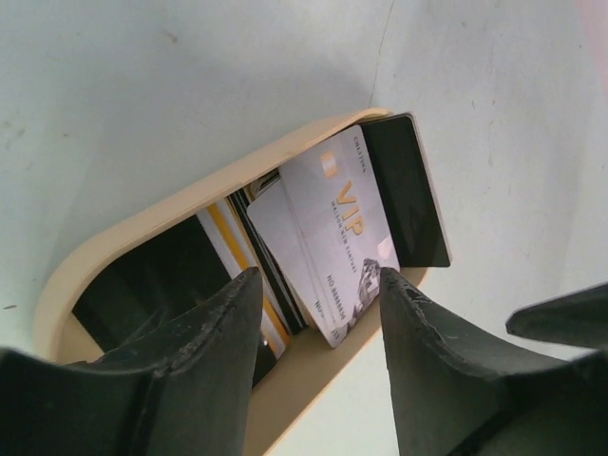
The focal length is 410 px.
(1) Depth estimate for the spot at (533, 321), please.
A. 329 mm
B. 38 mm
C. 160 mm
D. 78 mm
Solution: C
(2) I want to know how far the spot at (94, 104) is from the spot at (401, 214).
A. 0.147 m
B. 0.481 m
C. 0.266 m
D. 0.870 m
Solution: A
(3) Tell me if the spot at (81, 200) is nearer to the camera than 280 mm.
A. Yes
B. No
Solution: A
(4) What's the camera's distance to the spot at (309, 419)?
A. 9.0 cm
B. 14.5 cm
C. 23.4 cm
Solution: C
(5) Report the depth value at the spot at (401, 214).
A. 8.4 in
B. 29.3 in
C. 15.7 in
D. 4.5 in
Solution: A
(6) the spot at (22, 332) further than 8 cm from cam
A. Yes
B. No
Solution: A
